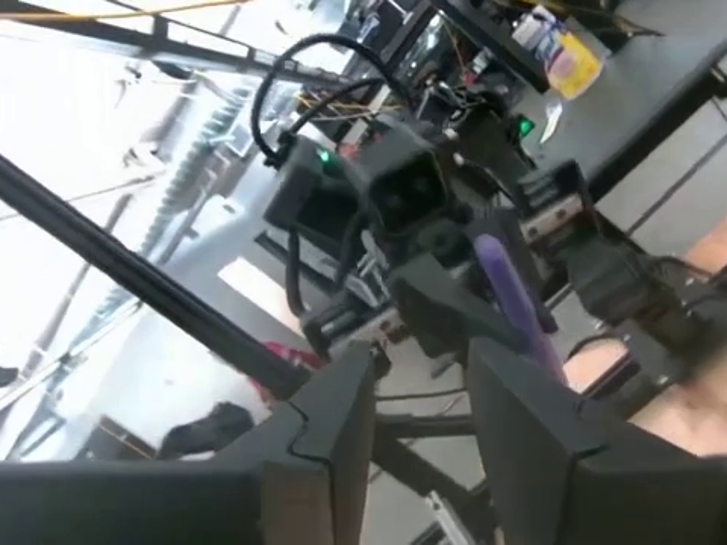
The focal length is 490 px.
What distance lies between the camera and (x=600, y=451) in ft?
0.195

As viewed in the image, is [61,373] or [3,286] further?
[61,373]

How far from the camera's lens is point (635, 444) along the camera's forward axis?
61 millimetres

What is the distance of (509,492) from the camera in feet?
0.269

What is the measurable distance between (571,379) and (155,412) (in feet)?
16.832

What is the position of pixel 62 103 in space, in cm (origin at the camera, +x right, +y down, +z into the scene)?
(-196.1, -110.2, 324.2)

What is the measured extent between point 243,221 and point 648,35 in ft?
15.363

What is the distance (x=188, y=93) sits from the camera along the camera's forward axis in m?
4.513

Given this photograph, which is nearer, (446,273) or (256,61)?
(446,273)

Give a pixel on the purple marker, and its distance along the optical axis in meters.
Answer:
[512, 295], 0.203 meters

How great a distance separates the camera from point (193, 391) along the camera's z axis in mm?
5180

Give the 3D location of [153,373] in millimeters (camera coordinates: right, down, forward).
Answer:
(-2178, 1049, 5139)

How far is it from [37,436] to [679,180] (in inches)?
205.78

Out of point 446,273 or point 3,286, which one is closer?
point 446,273

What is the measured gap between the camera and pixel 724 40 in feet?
2.309

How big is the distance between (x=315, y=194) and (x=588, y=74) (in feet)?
3.459

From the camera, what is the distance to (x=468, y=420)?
0.626 meters

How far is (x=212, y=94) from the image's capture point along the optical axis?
14.988ft
